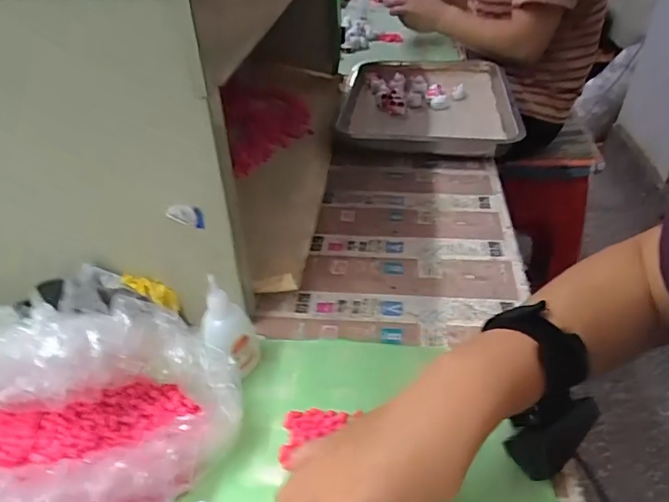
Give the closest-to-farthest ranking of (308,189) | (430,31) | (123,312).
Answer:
(123,312) → (308,189) → (430,31)

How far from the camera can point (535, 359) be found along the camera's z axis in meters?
0.303

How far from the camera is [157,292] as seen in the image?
440mm

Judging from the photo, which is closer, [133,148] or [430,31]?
[133,148]

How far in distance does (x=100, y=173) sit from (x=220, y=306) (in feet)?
0.523

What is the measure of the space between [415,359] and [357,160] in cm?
31.6

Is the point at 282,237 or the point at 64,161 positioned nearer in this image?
the point at 64,161

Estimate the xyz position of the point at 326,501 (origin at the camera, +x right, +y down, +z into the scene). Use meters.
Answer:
(-0.004, 0.129, 0.262)

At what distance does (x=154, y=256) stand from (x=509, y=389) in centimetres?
34.3

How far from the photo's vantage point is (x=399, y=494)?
253mm

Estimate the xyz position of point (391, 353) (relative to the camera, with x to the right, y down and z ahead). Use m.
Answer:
(0.048, 0.086, 0.425)

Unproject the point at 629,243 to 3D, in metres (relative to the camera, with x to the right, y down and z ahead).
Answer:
(0.204, -0.005, 0.353)

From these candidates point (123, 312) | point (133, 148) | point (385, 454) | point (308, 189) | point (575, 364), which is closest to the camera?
point (385, 454)

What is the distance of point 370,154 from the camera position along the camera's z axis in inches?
25.88

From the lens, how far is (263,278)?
47.8 centimetres

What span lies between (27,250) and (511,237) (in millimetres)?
462

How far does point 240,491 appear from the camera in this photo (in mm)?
339

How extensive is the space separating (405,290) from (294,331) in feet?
0.371

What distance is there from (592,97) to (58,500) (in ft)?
5.474

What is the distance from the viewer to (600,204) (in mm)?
1595

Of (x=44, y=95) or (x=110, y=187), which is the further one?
(x=110, y=187)

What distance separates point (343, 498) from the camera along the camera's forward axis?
0.258m

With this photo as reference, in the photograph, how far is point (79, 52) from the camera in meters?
0.357
